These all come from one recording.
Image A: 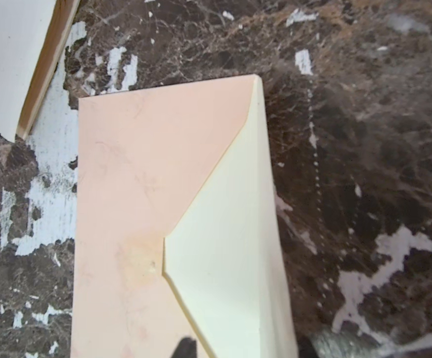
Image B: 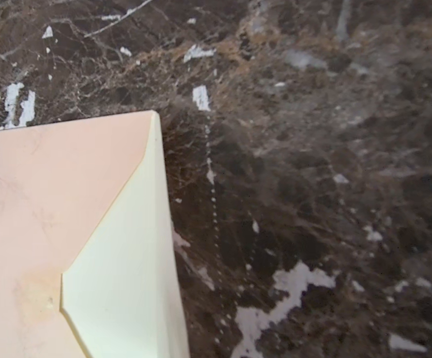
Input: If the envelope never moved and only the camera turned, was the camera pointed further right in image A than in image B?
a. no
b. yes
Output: a. no
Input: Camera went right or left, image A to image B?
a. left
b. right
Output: b. right
